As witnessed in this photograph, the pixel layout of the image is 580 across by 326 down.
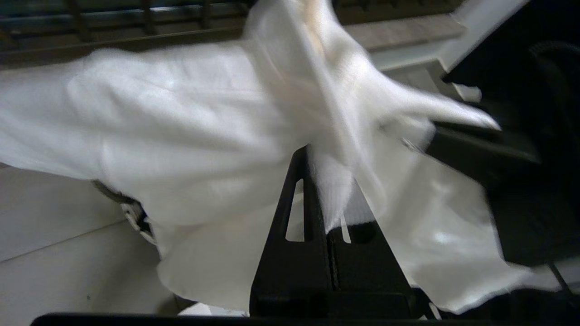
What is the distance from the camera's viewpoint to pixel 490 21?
110.7 centimetres

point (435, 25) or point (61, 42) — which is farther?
point (435, 25)

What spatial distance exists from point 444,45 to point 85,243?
1.520 metres

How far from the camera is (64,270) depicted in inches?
28.80

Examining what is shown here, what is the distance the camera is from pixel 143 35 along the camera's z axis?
2.216 ft

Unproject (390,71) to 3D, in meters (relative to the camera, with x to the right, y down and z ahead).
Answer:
(0.432, -0.410, 1.269)

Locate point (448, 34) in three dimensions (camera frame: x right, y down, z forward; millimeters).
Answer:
(613, -512, 1140)

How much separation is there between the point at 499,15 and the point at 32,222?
63.32 inches

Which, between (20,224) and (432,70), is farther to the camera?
(432,70)

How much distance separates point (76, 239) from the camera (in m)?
0.763

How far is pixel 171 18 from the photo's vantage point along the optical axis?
2.286 feet

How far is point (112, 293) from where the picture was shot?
747 mm

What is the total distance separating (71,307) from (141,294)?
15.5 centimetres

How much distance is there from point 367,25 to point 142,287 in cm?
104.8

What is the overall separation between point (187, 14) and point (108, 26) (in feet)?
0.573

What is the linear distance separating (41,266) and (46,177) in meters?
0.230

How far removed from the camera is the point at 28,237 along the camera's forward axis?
732 mm

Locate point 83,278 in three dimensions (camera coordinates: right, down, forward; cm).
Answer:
(-52.2, 28.2, 73.8)

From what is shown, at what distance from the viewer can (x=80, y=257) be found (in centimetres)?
75.2

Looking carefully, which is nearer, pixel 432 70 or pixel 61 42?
pixel 61 42

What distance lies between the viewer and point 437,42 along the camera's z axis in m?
1.219
